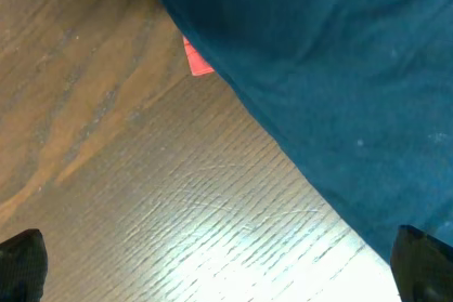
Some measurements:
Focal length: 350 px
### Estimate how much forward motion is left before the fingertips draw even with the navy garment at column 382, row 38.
around 134 millimetres

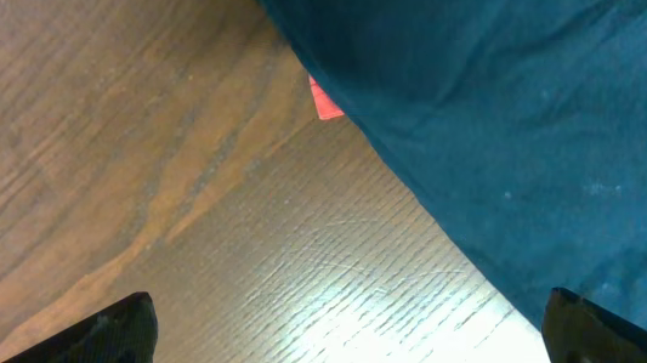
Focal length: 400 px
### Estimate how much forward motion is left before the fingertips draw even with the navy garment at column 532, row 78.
around 134 millimetres

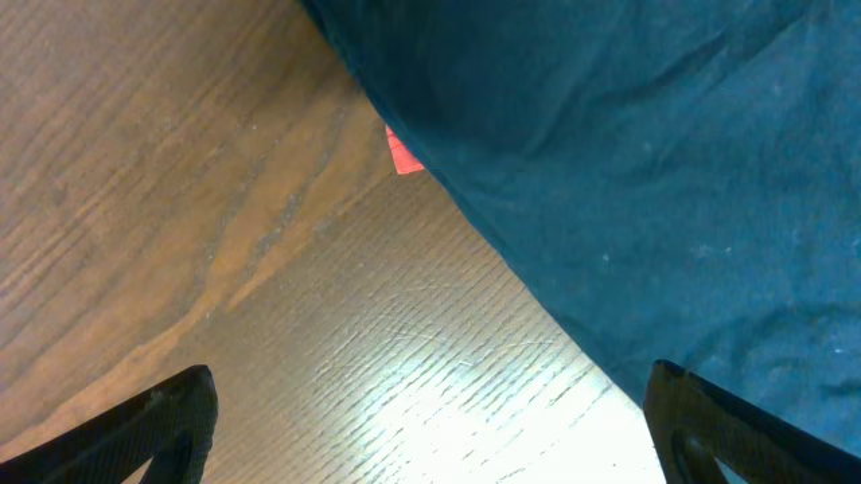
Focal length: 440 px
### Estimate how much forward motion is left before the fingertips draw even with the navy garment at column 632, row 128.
around 134 millimetres

